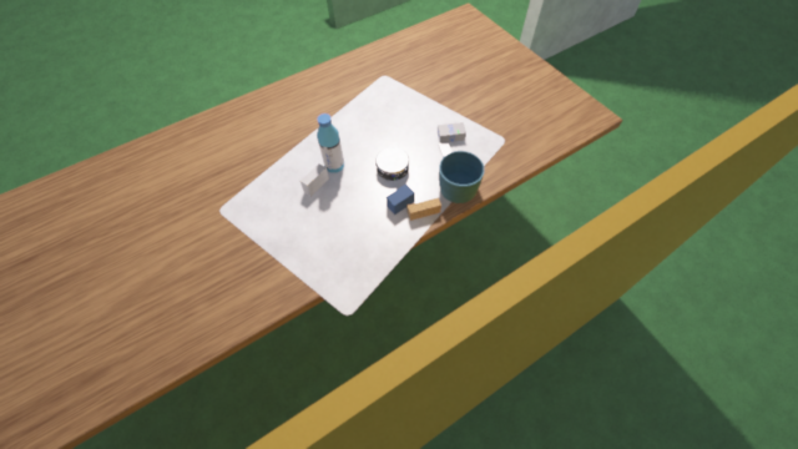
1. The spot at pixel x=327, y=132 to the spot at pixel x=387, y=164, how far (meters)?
0.164 m
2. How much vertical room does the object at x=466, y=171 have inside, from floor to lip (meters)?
0.073 m
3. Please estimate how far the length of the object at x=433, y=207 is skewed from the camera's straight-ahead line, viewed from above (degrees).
74°
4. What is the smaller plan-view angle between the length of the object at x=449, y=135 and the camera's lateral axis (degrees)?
8°
